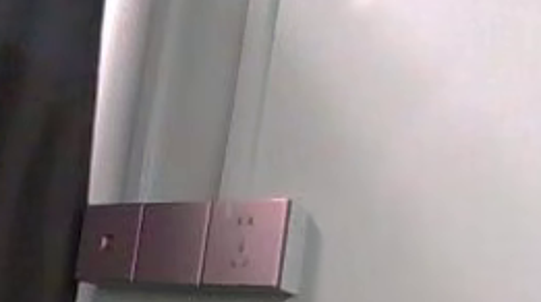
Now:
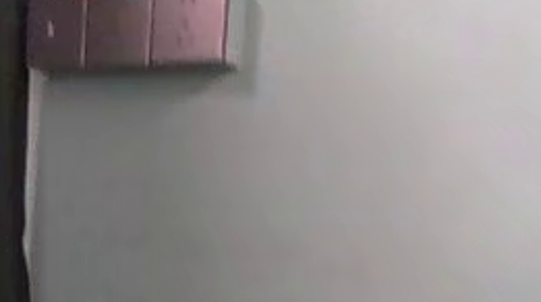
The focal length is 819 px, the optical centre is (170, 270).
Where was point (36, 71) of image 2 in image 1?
[85, 284]
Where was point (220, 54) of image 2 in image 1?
[275, 281]
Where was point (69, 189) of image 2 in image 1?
out of view
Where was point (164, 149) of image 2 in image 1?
out of view
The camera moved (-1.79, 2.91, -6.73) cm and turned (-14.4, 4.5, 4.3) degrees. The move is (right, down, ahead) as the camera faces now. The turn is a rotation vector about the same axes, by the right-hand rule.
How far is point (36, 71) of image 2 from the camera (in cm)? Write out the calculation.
Match in image 1: (85, 284)
Lens distortion: small
Without the rotation = (85, 284) rotated by (14.4, -4.5, -4.3) degrees = (9, 83)
Parallax in x = 9 - 36 = -27 px
Pixels from centre = 9 - 170 = -161 px
Depth = (focal length × move right - pixels from centre × move ahead) / parallax = (819 × (-1.79) - (-161) × (-6.73)) / (-27) = (-1466.01 - 1083.53) / (-27) = -2549.54 / (-27) = 94.4 cm
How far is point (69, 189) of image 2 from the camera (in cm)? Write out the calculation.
Match in image 1: out of view, so can't triangulate
Depth by eye ≈ 96.2 cm
